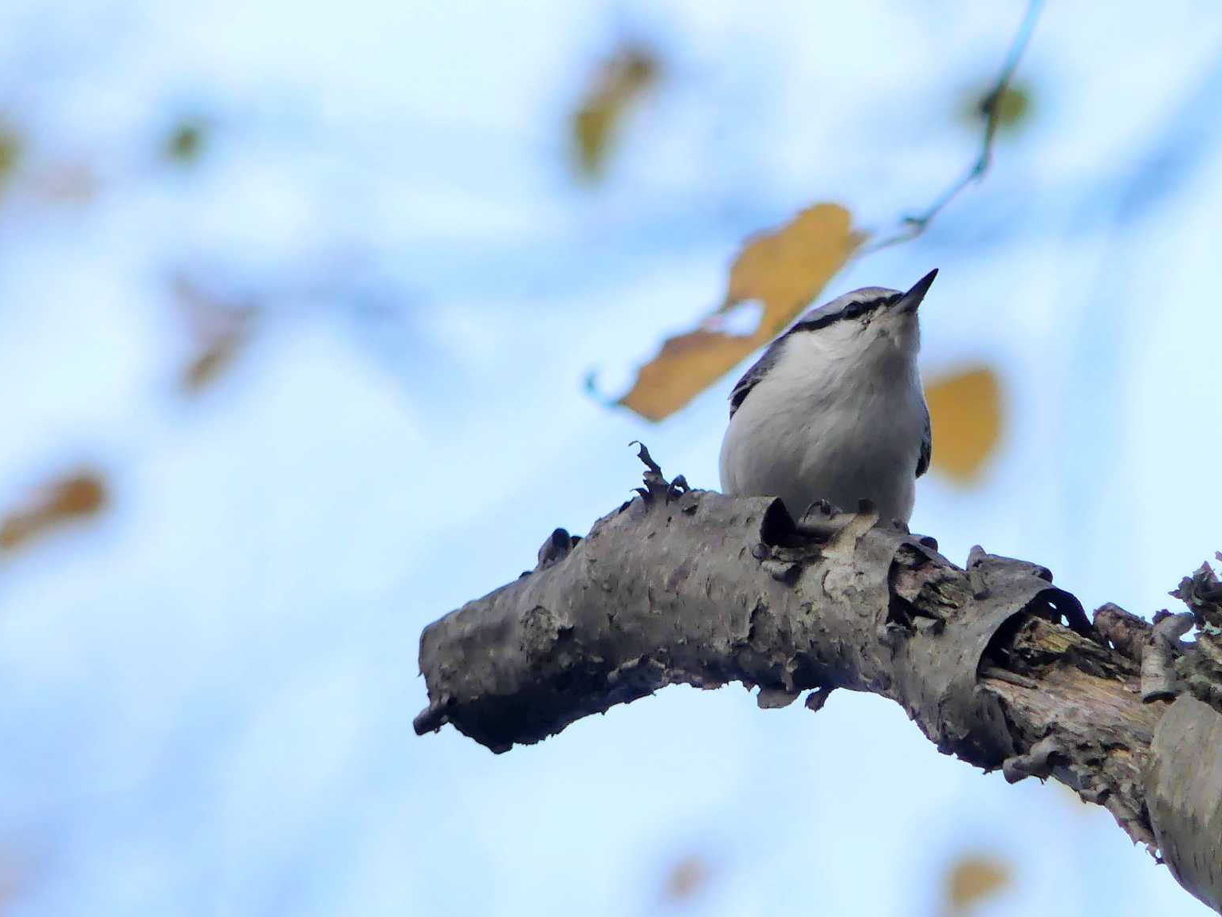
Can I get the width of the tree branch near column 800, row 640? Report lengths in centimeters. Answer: 4cm
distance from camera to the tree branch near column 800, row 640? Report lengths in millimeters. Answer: 494mm
